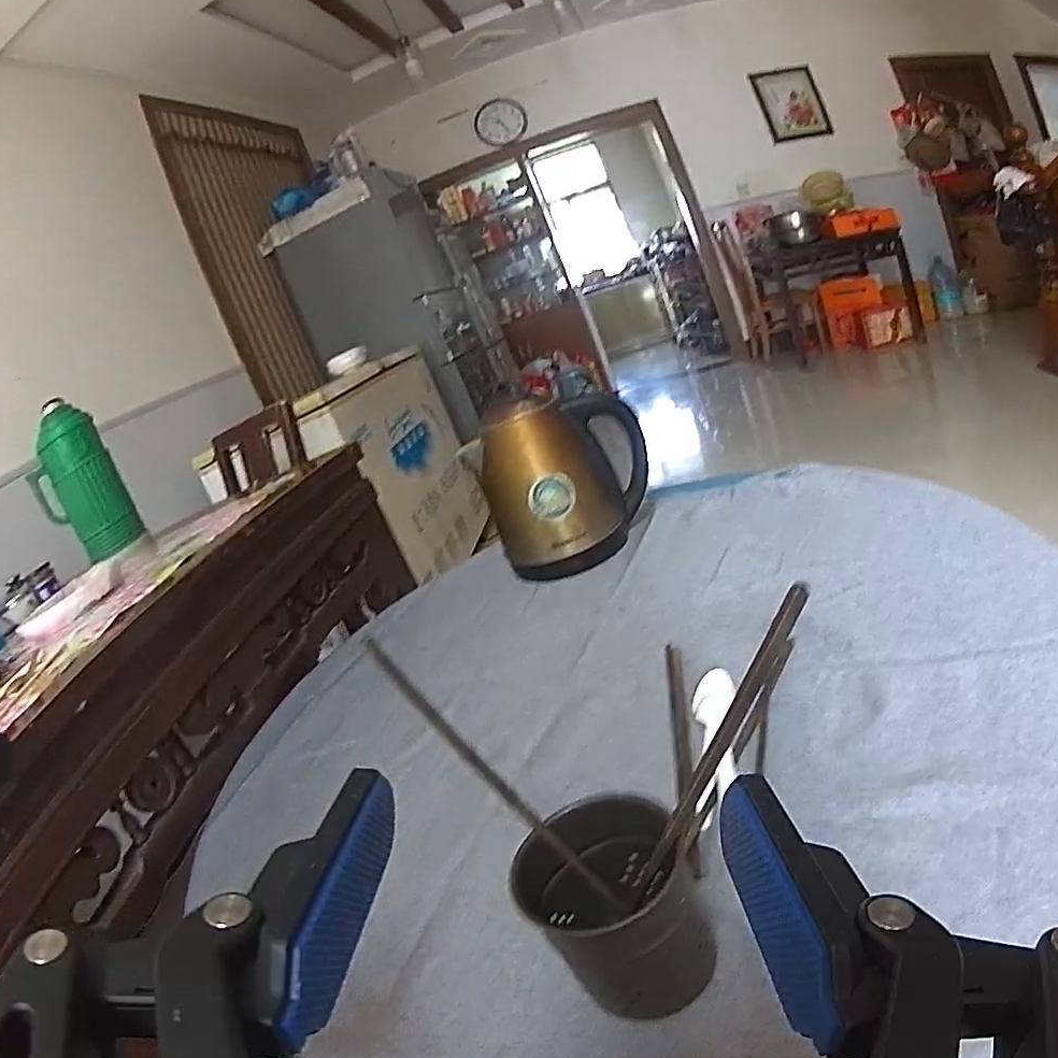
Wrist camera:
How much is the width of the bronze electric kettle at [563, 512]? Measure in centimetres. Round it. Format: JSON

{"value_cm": 21}

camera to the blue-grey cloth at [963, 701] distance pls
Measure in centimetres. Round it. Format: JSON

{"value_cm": 39}

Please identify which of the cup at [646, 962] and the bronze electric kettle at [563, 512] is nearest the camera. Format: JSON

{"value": "cup"}

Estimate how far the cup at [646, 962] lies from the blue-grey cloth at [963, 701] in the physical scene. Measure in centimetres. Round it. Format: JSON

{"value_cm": 29}

